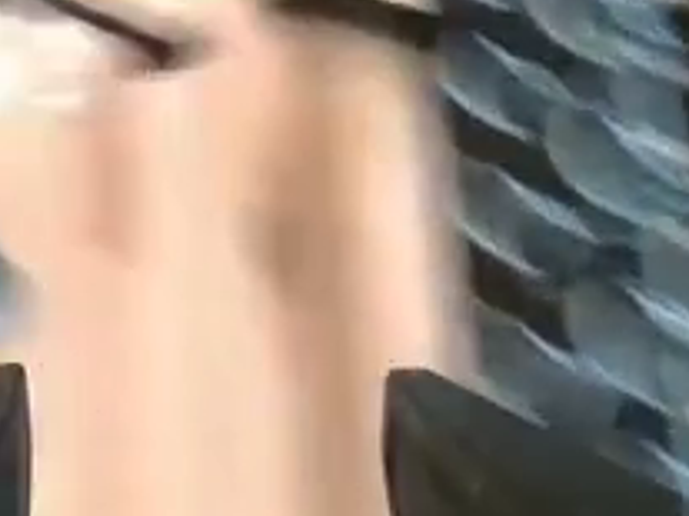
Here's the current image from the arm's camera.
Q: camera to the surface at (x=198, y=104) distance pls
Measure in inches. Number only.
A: 13.7
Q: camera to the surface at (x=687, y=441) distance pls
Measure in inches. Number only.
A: 11.7
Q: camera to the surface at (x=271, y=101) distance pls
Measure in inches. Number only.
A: 14.4
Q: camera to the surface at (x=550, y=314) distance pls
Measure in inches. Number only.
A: 13.1
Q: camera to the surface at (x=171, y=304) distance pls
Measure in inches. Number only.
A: 12.7
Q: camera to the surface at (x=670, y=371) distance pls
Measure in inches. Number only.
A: 11.9
